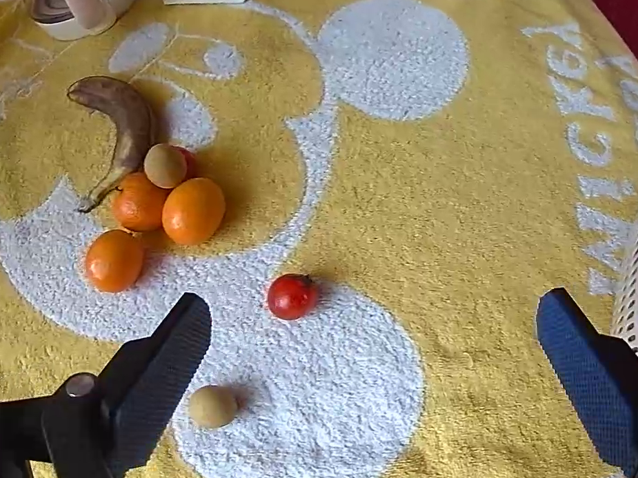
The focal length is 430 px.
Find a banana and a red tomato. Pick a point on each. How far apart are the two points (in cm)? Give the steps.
Banana: at (119, 128), depth ≈ 27.7 cm
Red tomato: at (293, 295), depth ≈ 23.0 cm
Offset in the image plane ≈ 17.8 cm
Depth offset = 27.7 - 23.0 = 4.7 cm
Straight-line distance = sqrt(offset in the image plane^2 + depth offset^2) = sqrt(17.8^2 + 4.7^2) = 18.4 cm
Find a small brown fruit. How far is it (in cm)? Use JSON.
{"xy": [214, 405], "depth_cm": 19.6}
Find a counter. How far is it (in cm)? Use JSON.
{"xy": [447, 149], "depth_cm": 31.4}
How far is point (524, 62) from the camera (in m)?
0.37
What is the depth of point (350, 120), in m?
0.32
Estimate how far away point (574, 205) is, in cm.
29.9
